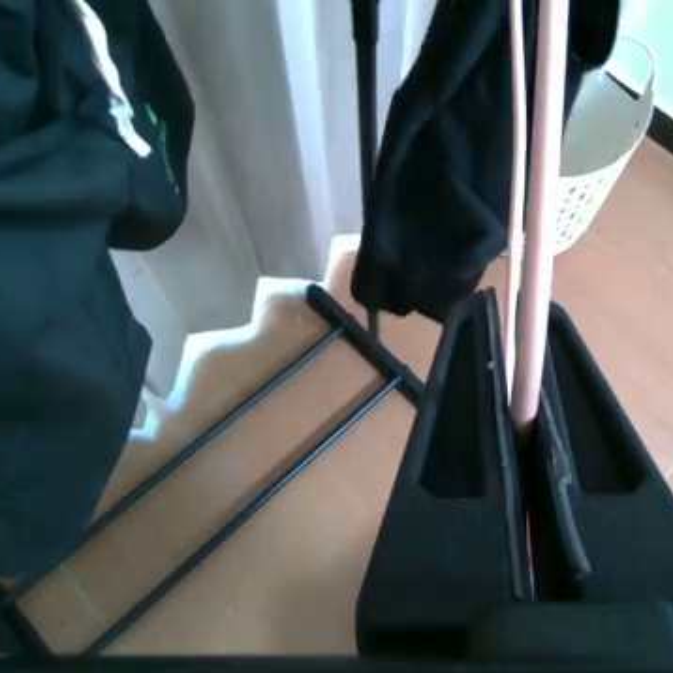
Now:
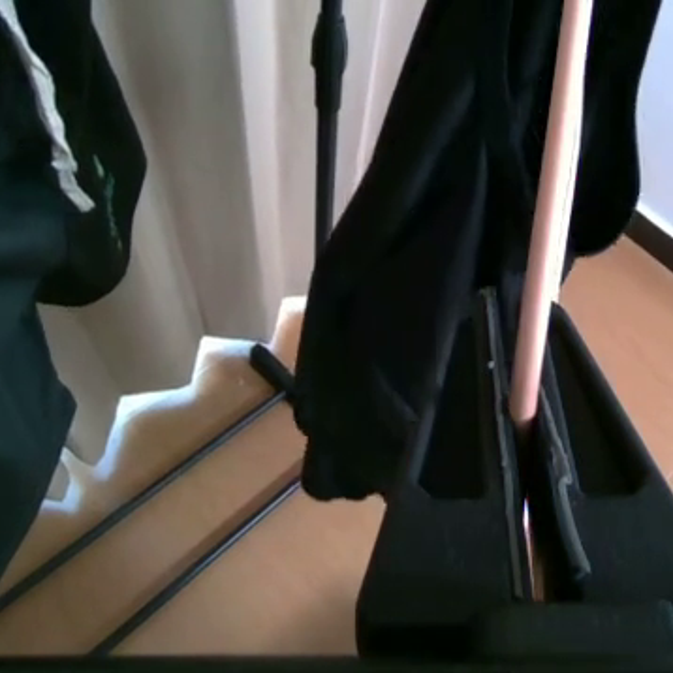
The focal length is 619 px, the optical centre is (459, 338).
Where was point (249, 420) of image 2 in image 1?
[309, 355]
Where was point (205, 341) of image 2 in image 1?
[263, 281]
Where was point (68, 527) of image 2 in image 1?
[152, 455]
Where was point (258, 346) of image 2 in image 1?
[313, 285]
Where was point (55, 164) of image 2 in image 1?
[113, 111]
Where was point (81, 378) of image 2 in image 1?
[153, 317]
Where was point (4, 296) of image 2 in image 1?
[81, 239]
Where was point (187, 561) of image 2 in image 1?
[259, 486]
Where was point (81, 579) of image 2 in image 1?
[167, 503]
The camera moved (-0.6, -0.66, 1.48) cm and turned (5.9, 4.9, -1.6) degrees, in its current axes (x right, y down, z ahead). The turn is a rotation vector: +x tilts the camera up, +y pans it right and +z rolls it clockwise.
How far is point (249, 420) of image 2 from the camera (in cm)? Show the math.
Match in image 1: (309, 355)
Lens distortion: small
With the camera's turn undone = (309, 355) rotated by (-5.9, -4.9, 1.6) degrees = (249, 415)
Parallax in y = 415 - 420 = -5 px, too small to triangulate
Depth by eye ≈ 122.3 cm
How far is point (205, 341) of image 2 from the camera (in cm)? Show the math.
Match in image 1: (263, 281)
Lens distortion: small
With the camera's turn undone = (263, 281) rotated by (-5.9, -4.9, 1.6) degrees = (205, 338)
Parallax in y = 338 - 341 = -3 px, too small to triangulate
Depth by eye ≈ 131.6 cm
